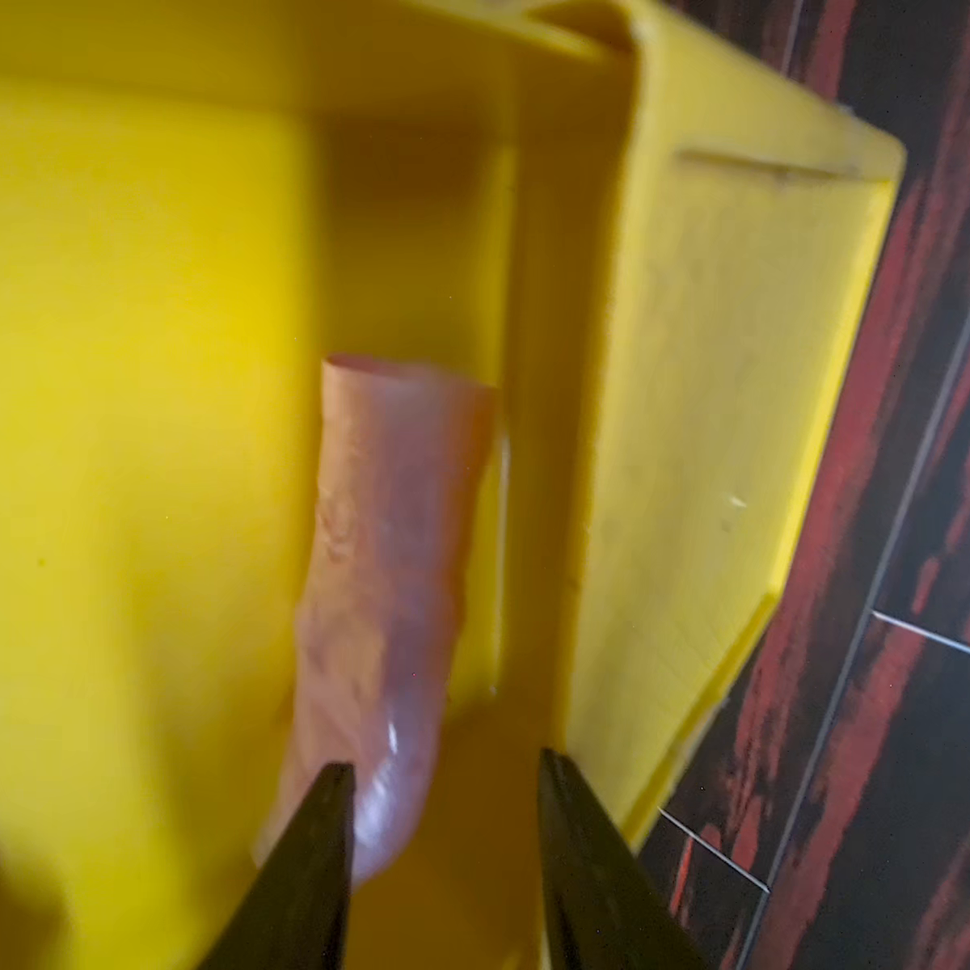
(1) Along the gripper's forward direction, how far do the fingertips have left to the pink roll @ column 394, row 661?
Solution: ~0.021 meters
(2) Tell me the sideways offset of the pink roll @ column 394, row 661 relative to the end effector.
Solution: 0.009 meters to the left
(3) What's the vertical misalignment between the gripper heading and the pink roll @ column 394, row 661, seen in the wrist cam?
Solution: 0.008 meters up
